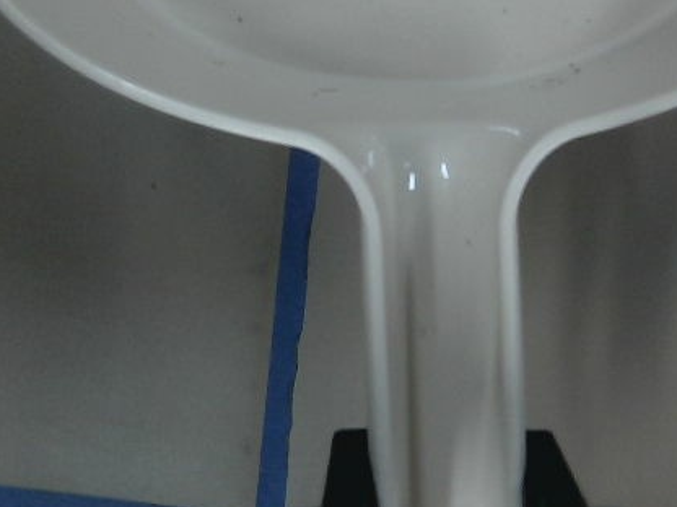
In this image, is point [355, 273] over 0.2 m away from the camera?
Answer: yes
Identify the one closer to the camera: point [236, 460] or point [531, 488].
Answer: Point [531, 488] is closer to the camera.
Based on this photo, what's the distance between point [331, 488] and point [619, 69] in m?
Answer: I'd say 0.112 m.
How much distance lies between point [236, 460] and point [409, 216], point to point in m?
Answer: Around 0.153 m, point to point.
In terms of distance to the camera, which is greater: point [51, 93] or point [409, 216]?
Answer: Point [51, 93] lies farther out.
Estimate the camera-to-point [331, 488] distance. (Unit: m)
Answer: Roughly 0.136 m from the viewpoint.
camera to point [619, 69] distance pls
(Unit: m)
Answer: Around 0.170 m.
